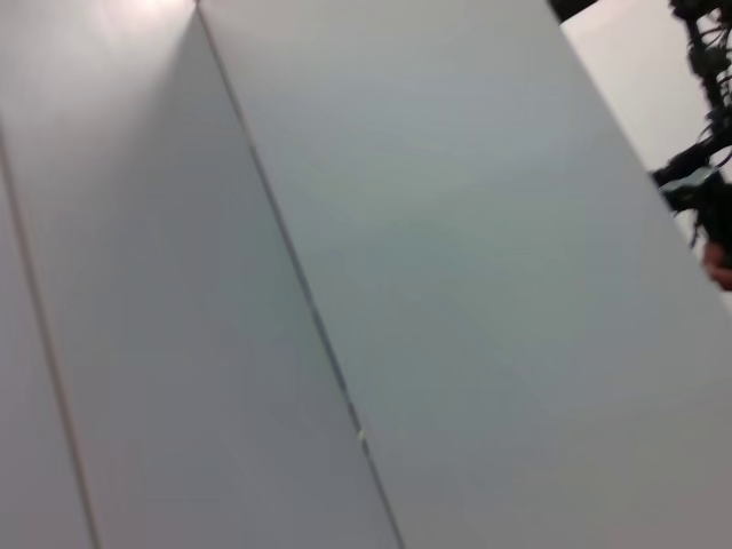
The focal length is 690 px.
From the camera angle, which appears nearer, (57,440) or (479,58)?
(57,440)

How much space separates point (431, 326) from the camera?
774 mm

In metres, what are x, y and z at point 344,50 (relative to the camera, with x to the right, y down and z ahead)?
(-0.016, -0.282, 0.870)

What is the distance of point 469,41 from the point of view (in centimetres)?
81.9

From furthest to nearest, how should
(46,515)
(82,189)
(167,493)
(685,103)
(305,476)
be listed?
(685,103) → (305,476) → (82,189) → (167,493) → (46,515)

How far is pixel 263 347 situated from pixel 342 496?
0.17 meters

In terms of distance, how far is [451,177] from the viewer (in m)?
0.80

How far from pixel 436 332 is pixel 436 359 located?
0.099 feet

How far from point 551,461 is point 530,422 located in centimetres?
4.3

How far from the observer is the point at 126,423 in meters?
0.47

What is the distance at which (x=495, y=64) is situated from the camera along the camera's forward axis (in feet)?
2.64

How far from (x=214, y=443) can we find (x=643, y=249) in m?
0.46

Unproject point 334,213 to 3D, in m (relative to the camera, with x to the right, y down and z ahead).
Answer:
(-0.028, -0.077, 0.836)

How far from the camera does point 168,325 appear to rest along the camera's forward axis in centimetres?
56.3

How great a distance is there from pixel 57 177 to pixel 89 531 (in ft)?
0.85

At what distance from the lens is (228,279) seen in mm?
677

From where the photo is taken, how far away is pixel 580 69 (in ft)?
2.53

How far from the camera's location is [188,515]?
0.48 metres

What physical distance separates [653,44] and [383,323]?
330.2 centimetres

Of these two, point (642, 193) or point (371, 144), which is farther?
point (371, 144)

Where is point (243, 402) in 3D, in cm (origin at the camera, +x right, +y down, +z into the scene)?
(-10.0, 10.9, 60.9)

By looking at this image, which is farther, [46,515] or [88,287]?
[88,287]

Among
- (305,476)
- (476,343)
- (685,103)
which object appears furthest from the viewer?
(685,103)
